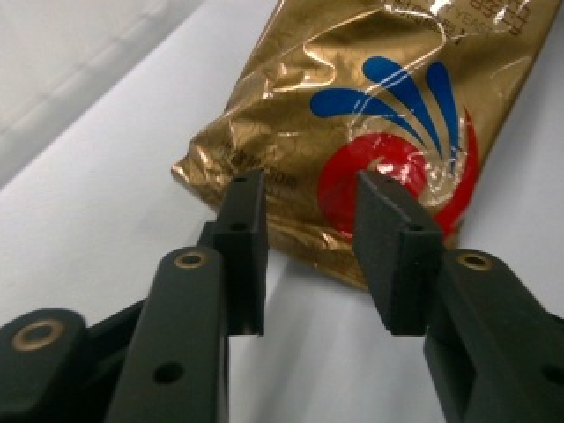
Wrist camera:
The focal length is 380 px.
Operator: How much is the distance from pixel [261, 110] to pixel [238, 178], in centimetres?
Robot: Straight line: 2.7 cm.
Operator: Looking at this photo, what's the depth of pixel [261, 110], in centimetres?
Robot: Pixel [261, 110] sits about 11.8 cm away.
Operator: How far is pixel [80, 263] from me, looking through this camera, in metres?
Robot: It's roughly 0.135 m from the lens.
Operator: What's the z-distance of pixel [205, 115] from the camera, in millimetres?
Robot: About 174 mm.
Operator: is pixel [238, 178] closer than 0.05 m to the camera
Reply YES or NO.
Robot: NO.
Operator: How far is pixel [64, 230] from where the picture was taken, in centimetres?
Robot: Roughly 14.3 cm.
